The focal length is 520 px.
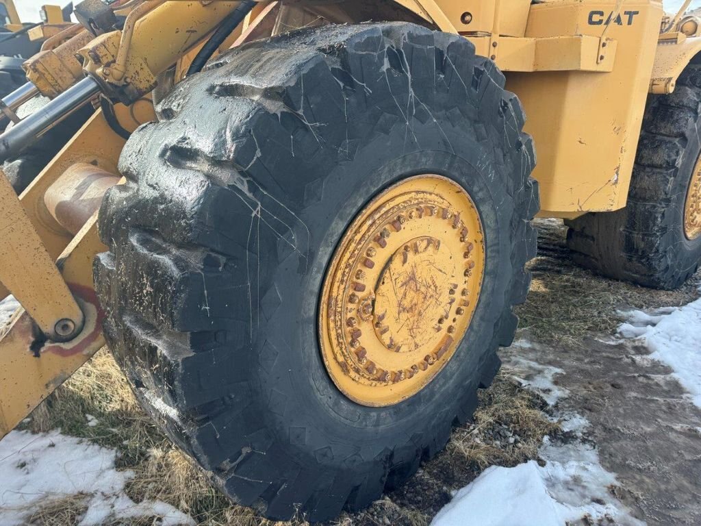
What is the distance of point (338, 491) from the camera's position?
1801 millimetres

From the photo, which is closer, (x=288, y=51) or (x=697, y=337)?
(x=288, y=51)

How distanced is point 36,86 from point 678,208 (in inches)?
168

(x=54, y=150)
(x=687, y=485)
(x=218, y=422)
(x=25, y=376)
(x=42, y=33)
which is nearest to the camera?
(x=218, y=422)

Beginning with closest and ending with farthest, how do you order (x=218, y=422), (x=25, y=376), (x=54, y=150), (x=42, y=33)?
(x=218, y=422) < (x=25, y=376) < (x=54, y=150) < (x=42, y=33)

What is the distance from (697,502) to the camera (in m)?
2.08

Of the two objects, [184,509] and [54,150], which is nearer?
[184,509]

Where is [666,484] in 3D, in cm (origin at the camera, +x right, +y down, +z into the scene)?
(132, 92, 217)

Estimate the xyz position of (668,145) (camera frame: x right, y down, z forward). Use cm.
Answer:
(217, -80, 356)

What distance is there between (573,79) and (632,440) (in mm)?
1836

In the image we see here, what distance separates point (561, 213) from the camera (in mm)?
3240

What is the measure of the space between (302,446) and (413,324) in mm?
573

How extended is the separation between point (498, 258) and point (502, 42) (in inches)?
44.2

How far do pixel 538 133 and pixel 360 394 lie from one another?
74.9 inches

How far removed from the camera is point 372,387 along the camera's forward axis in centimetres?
184

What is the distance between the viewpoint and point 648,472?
2.23 meters

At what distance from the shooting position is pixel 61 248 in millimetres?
2795

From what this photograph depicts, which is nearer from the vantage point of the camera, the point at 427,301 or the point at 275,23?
the point at 427,301

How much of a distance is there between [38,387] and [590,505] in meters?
2.10

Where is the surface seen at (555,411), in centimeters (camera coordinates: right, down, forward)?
(102, 74, 259)

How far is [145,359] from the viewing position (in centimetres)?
142

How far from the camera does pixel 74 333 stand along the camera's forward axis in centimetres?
189

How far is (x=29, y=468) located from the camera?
2209 millimetres
